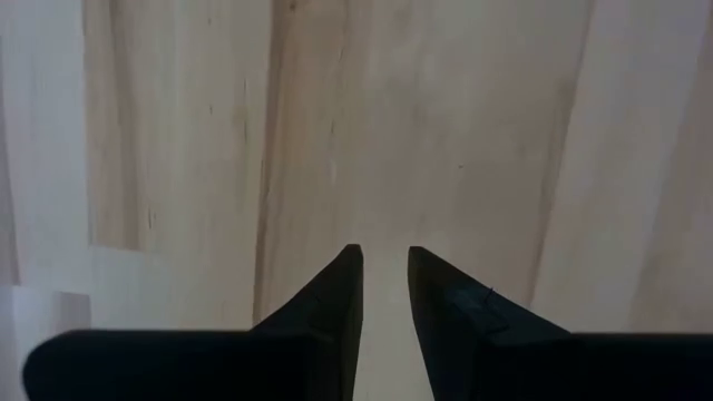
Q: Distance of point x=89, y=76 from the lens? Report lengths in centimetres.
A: 17.5 cm
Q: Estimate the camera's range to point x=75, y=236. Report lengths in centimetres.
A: 19.0 cm
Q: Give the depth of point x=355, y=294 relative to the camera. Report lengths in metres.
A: 0.076 m
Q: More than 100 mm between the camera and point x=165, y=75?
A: yes
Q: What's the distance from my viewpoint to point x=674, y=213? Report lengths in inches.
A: 6.3 in
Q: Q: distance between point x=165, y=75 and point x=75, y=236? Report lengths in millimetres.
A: 100 mm
